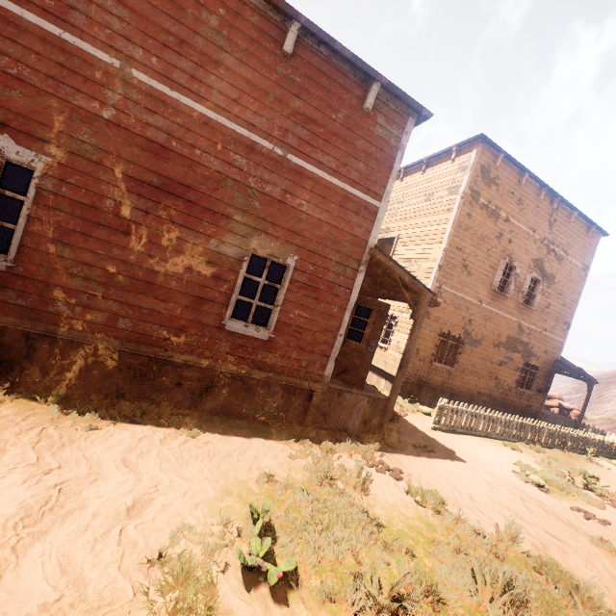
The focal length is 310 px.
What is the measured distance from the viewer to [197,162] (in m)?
5.12

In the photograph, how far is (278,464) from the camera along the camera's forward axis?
4793 mm

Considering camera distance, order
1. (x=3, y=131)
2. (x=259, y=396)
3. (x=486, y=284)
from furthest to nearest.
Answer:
(x=486, y=284) → (x=259, y=396) → (x=3, y=131)

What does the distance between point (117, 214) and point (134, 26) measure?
9.00 feet

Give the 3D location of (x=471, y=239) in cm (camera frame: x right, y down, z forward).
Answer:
(689, -291, 1301)

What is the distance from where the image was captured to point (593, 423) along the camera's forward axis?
25938 mm

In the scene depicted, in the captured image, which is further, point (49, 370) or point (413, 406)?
point (413, 406)

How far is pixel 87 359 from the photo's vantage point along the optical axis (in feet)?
16.4

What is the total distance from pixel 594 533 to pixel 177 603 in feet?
25.8

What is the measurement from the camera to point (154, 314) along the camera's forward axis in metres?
5.19

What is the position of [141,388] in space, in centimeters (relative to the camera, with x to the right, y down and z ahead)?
(-291, 140, 536)

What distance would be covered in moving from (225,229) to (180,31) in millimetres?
3033

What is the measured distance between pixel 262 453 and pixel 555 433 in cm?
1408

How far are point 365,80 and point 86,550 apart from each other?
25.9 ft

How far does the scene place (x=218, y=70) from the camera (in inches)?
199

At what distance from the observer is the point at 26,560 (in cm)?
235

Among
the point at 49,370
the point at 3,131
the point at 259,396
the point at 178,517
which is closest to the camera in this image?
the point at 178,517

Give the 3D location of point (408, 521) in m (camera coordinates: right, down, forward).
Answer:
(1.44, 3.05, 4.41)

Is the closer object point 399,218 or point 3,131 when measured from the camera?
point 3,131

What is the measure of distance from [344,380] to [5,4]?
27.4 ft

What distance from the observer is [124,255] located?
4.90m

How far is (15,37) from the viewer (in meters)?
4.09

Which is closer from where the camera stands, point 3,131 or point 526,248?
point 3,131
